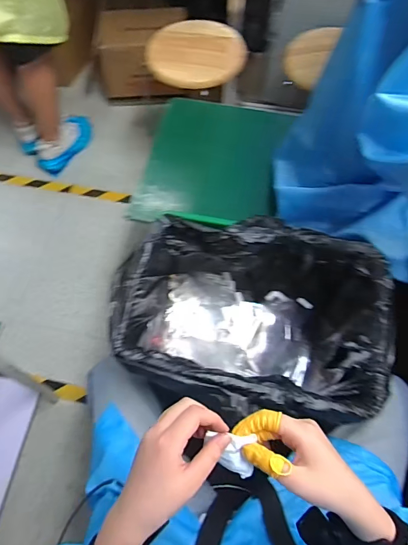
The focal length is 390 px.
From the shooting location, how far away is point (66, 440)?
107.8 cm

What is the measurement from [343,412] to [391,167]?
0.351 meters

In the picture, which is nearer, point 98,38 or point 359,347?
point 359,347

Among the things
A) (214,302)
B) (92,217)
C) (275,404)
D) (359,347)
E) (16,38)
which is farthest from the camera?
(92,217)

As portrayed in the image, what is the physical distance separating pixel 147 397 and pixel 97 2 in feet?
5.590

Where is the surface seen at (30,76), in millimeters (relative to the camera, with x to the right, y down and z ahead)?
(-614, -690, 1367)

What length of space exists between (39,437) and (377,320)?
966mm

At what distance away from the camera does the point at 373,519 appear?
35.2cm

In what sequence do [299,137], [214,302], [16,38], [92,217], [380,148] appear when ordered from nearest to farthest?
[380,148] < [299,137] < [214,302] < [16,38] < [92,217]

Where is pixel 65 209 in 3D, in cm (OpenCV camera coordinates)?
(-54.8, -24.9, 151.2)

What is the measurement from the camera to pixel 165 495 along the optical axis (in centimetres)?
32.5

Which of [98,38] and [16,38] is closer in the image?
[16,38]

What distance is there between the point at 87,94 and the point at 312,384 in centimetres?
164.6

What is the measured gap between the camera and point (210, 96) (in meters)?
1.602

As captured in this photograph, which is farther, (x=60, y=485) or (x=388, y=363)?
(x=60, y=485)

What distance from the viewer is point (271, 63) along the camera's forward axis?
156.7cm

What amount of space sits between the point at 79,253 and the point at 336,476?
47.89 inches

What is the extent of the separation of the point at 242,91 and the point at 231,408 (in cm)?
146.3

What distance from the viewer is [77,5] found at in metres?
1.661

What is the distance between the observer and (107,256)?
4.266ft

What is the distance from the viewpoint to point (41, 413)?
109.2 centimetres

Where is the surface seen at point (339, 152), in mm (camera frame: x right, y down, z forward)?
(235, -208, 709)

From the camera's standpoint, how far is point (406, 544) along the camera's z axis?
354 millimetres
